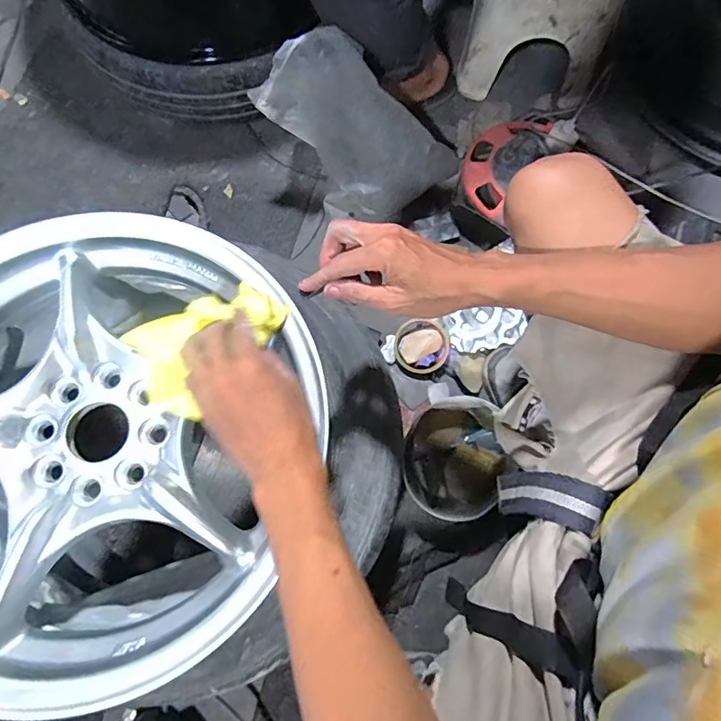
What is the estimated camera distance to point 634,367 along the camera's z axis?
43.7 cm

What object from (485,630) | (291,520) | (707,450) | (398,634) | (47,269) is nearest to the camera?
(707,450)

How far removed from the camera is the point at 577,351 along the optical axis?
1.541 ft

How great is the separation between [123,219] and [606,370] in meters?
0.48

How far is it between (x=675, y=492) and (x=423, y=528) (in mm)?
460

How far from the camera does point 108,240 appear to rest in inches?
19.18

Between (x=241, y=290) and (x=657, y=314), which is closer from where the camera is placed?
(x=657, y=314)

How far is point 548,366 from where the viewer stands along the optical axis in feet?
1.66

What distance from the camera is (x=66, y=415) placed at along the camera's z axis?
464 mm

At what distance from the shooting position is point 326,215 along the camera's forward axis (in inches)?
33.43

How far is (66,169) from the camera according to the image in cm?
80.8

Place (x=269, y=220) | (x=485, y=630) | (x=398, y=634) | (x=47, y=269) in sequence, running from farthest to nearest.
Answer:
(x=269, y=220)
(x=398, y=634)
(x=47, y=269)
(x=485, y=630)

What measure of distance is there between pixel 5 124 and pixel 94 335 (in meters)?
0.69

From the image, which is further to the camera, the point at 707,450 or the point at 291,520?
the point at 291,520

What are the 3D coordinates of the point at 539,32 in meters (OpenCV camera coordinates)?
(0.289, -0.529, 0.771)

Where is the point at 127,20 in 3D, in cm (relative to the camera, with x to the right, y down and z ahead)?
(-35.8, -52.4, 74.9)

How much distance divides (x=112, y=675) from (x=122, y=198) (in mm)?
703

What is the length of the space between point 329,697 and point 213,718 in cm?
52.6

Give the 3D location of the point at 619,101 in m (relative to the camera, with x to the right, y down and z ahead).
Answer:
(0.462, -0.462, 0.856)

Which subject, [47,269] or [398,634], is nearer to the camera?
[47,269]

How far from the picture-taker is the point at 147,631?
43.3 centimetres

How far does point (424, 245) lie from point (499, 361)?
37.6 centimetres

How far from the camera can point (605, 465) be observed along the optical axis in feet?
1.36
